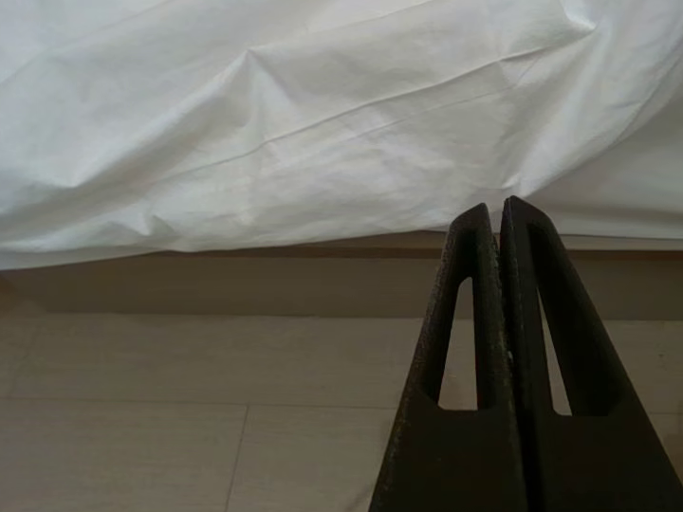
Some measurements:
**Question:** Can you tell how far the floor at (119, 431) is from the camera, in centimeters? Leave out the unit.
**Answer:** 87.8

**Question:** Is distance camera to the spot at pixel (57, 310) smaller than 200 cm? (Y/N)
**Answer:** Y

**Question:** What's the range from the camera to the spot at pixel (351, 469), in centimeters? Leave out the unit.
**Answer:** 79.0

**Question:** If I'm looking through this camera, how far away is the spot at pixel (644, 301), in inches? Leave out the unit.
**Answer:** 31.9

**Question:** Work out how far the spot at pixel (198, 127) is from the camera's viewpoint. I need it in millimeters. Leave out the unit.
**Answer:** 369

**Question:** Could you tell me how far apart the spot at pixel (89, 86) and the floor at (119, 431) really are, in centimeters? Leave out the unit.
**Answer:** 62.7

